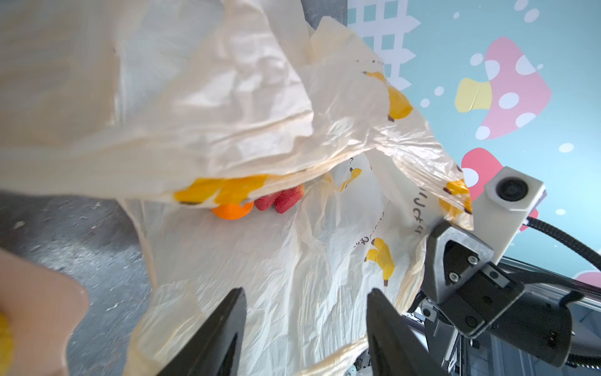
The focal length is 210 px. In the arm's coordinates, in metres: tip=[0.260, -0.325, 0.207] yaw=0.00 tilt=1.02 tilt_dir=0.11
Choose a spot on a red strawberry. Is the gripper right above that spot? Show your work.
Red strawberry: pixel (289, 199)
Where the gripper would land: (116, 199)
Offset right in the picture ≈ 0.198 m
Offset up in the picture ≈ -0.068 m
Picture right, in the arm's axes = (cos(yaw), sin(yaw)) = (cos(0.00), sin(0.00)) = (1.000, 0.000)
Picture up, in the arm's axes = (-sin(yaw), cos(yaw)) = (0.000, 1.000)
Move = offset right × picture right + offset up × picture up = 0.198 × (1.000, 0.000) + (-0.068) × (0.000, 1.000) = (0.198, -0.068) m
New position = tip + move = (0.260, -0.325) + (0.198, -0.068) = (0.458, -0.393) m
Distance to move = √(0.198² + (-0.068)²) = 0.209 m
Lined up (within 0.02 m)? 0.209 ≥ 0.02, so no
